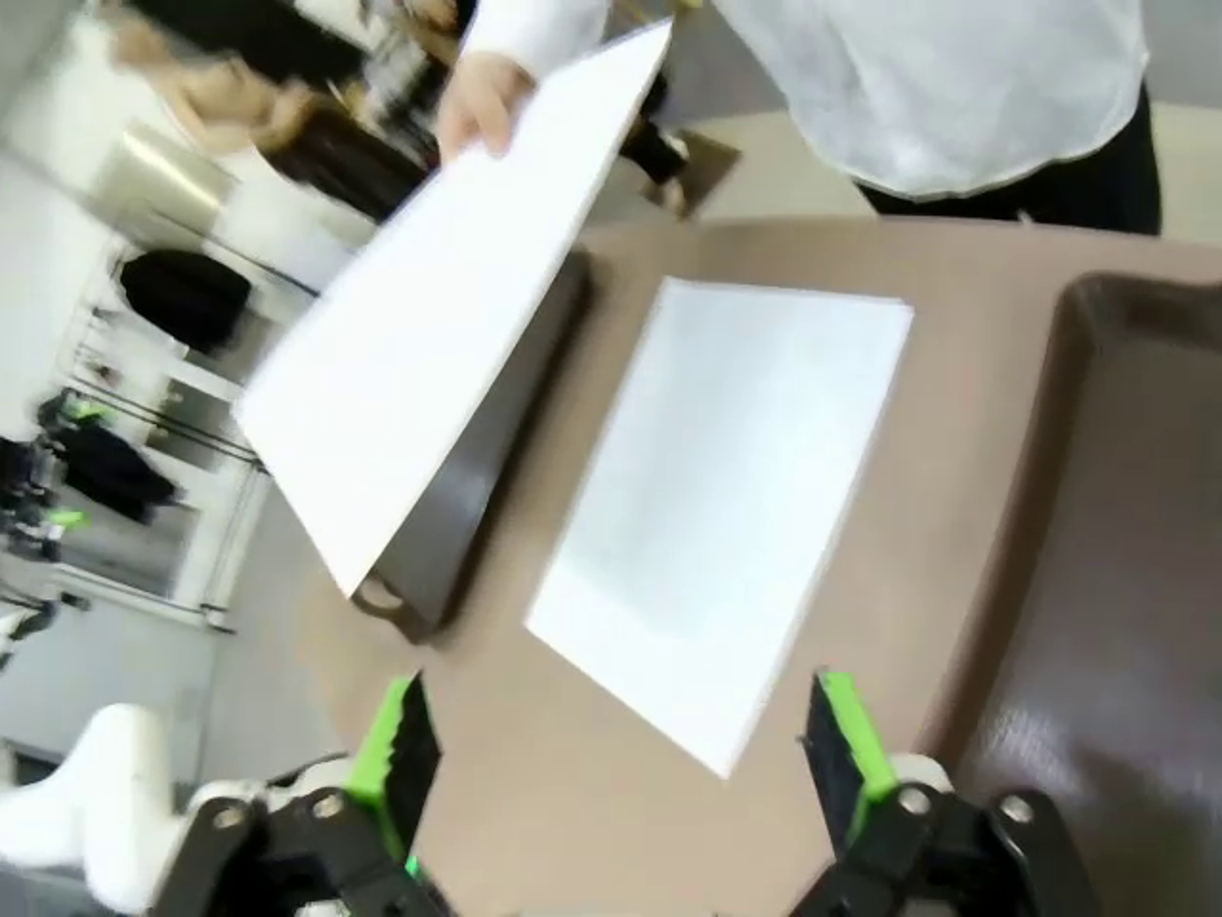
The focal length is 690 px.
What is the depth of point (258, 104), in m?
1.60
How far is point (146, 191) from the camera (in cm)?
317.6
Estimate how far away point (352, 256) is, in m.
3.78
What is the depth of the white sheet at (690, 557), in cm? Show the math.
Physical size ≈ 29.8 cm
Opposite edges: (630, 706), (798, 291)
Apparent size = √((798 - 630)² + (706 - 291)²) = 448 px
Distance = focal length × physical size / apparent size = 690 × 29.8 / 448 = 45.9 cm
